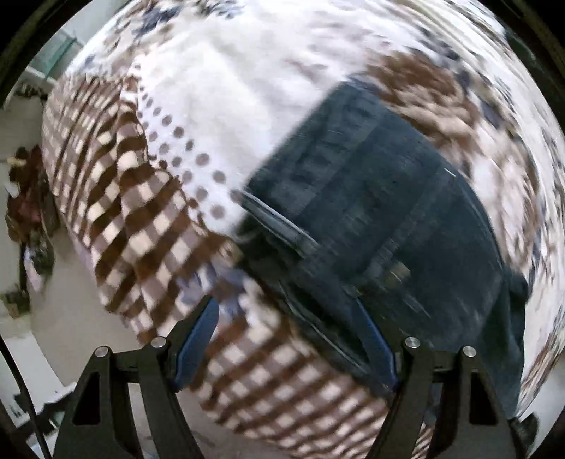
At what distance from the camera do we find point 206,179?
177 millimetres

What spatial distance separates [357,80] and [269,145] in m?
0.114

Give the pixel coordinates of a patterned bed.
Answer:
[117,198]

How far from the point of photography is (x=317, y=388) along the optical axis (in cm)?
17.2

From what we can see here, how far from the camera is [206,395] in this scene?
0.577ft

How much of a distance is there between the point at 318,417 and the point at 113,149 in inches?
13.92

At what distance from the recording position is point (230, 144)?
7.00 inches

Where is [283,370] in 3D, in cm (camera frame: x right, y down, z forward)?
(-0.1, 12.0, 17.3)

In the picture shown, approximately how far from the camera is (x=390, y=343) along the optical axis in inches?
2.73

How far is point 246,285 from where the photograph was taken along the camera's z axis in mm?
172

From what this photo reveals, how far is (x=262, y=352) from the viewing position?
17.2 cm

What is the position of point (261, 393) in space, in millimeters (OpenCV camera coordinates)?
(-23, 151, 174)

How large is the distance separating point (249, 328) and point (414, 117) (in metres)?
0.240

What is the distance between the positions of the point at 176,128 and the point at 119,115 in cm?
7.5

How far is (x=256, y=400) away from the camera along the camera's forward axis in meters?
0.175
